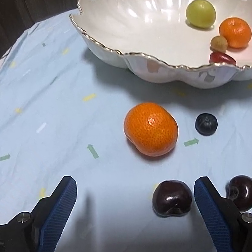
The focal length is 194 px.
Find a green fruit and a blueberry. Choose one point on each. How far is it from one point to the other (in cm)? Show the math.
Green fruit: at (201, 13), depth ≈ 24.0 cm
Blueberry: at (206, 124), depth ≈ 17.0 cm
Difference in the image plane ≈ 17.3 cm
Depth difference = 24.0 − 17.0 = 7.0 cm
Straight-line distance = √(difference in the image plane² + depth difference²) = √(17.3² + 7.0²) = 18.7 cm
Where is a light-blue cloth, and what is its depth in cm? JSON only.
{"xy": [36, 135], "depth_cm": 18.6}
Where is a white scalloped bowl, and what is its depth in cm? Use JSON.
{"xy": [137, 18], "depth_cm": 28.7}
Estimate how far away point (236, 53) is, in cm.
22.6
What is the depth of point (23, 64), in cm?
25.9
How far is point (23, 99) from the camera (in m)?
0.216
